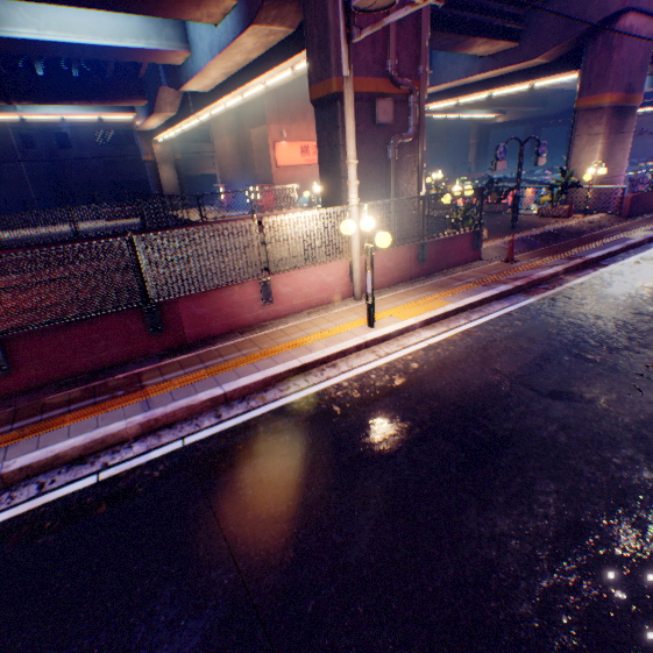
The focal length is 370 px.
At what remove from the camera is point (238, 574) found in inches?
134

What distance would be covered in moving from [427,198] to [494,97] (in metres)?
41.0

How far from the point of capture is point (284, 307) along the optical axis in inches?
329

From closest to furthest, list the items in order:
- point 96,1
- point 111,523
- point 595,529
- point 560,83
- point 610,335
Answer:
point 595,529 → point 111,523 → point 610,335 → point 96,1 → point 560,83

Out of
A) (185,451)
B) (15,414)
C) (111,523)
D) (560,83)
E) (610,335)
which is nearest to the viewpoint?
(111,523)

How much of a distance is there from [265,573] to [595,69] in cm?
2172

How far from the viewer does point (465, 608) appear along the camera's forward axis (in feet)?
9.84

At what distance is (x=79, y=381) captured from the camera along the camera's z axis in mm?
6402

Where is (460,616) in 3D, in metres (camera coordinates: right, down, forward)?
(1.05, 2.26, 2.95)

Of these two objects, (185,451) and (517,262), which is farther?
(517,262)

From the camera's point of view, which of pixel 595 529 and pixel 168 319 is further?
pixel 168 319

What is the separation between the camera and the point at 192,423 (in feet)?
17.9

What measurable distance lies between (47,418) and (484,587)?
596cm

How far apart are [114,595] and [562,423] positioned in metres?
5.29

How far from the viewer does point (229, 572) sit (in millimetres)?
3420

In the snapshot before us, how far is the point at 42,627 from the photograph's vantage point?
312 centimetres

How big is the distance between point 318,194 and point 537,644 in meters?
28.0

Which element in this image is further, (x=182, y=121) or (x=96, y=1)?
(x=182, y=121)

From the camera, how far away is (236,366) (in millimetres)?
6540

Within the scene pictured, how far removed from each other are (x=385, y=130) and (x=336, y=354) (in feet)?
22.7

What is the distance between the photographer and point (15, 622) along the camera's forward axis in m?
3.18

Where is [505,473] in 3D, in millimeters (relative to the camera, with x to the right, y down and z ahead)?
(2012, 1641, 4200)

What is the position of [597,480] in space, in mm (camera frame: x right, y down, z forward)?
(2916, 1648, 4017)
